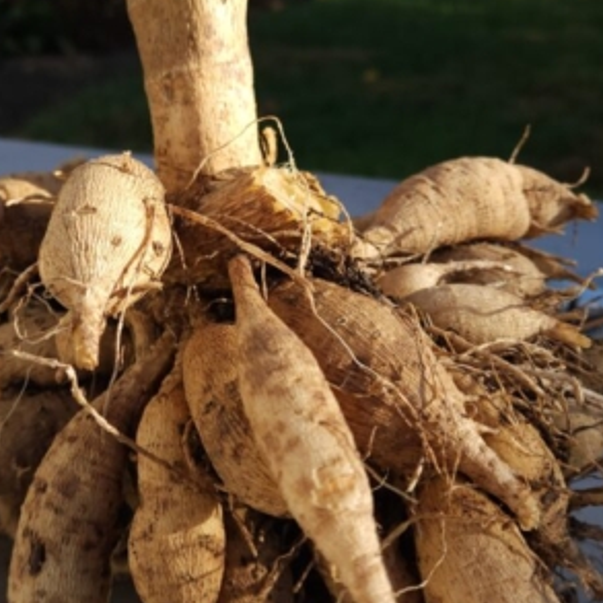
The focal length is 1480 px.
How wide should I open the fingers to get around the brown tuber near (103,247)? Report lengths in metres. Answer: About 0.042 m, judging by the image.
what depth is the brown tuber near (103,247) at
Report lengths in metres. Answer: 0.494 m from the camera.
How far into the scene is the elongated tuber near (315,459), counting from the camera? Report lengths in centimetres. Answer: Its depth is about 45.9 cm.
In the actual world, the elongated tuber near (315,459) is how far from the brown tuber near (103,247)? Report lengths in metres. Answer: I'd say 0.100 m.
